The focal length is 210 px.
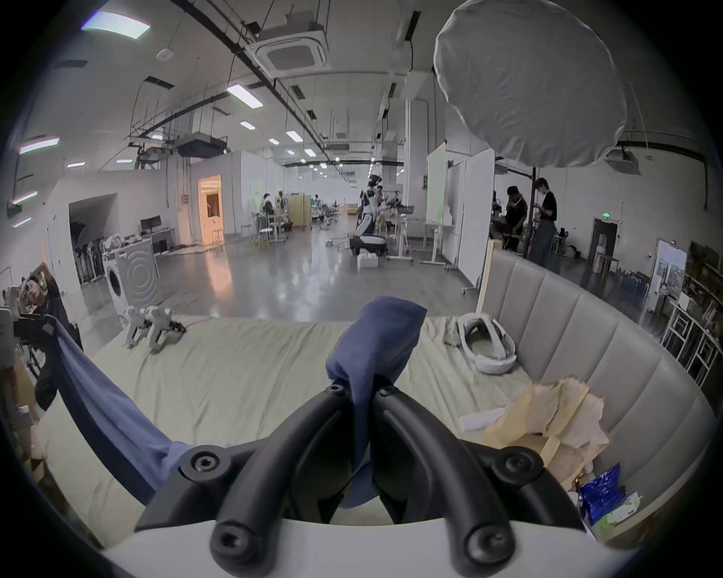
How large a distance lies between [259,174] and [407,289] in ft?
21.821

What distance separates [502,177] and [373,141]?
4.715 metres

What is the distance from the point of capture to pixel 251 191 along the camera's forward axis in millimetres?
5987

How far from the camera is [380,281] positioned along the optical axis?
2.930 meters

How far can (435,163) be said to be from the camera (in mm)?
3483

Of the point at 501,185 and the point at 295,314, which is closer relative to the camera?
the point at 295,314

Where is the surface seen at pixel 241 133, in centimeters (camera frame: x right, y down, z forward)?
(-387.5, -505.7, 500.3)

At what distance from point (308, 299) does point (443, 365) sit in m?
1.961

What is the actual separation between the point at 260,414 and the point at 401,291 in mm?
2289

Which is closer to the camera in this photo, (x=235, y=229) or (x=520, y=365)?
(x=520, y=365)

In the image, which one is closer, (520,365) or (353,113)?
(520,365)

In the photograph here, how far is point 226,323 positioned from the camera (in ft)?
2.955

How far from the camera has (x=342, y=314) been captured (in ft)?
6.931

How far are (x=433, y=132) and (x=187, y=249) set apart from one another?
315.06 inches

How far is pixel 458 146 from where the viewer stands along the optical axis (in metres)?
5.093

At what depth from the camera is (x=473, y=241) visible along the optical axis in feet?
8.672

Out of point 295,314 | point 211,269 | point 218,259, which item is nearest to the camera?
point 295,314

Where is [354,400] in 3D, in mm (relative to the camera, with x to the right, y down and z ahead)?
(-3, 51, 89)

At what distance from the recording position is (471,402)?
0.525 metres

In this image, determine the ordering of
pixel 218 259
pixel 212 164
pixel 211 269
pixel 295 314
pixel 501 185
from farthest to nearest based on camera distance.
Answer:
pixel 501 185, pixel 212 164, pixel 218 259, pixel 211 269, pixel 295 314

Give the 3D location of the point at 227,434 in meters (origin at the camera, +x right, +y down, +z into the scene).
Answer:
(-0.348, 0.378, 0.402)

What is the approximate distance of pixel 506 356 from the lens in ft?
2.001

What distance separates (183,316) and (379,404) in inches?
51.33
